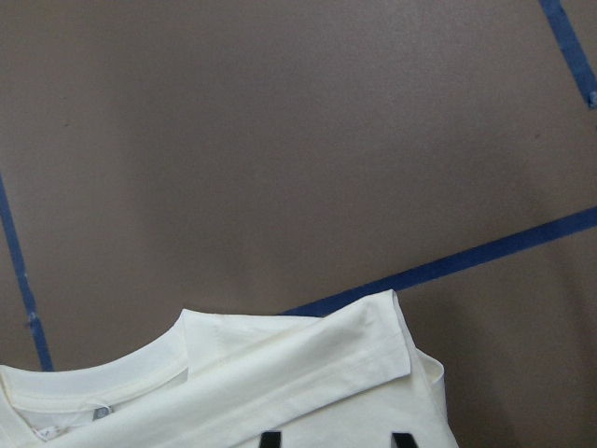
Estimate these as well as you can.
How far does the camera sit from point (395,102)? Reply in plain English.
Estimated at 265mm.
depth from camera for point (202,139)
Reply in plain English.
About 297mm.
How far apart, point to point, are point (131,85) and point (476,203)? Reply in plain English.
roughly 250mm
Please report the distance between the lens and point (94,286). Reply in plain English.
Around 311mm.
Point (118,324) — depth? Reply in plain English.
Roughly 303mm from the viewpoint.
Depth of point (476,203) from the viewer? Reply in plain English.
It's roughly 250mm from the lens.
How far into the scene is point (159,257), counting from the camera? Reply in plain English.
The depth is 299mm.
